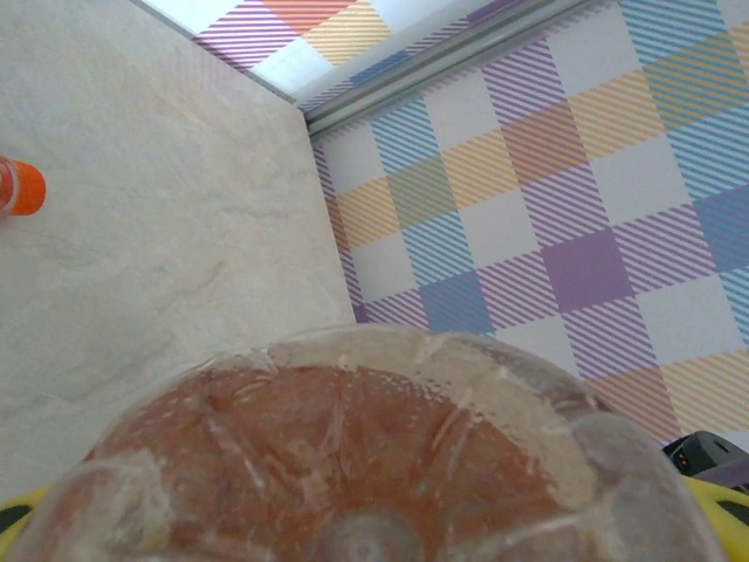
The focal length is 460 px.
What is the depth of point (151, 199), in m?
0.365
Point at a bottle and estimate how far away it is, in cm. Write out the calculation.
Pixel: (21, 182)
Edge pixels: (22, 162), (22, 214)
Size in the image = 214 - 162 = 52 px
True size ~ 2.9 cm
Distance from the camera = focal length * true size / size in the image = 460 * 2.9 / 52 = 25.7 cm
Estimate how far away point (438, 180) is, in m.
0.661
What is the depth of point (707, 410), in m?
0.529
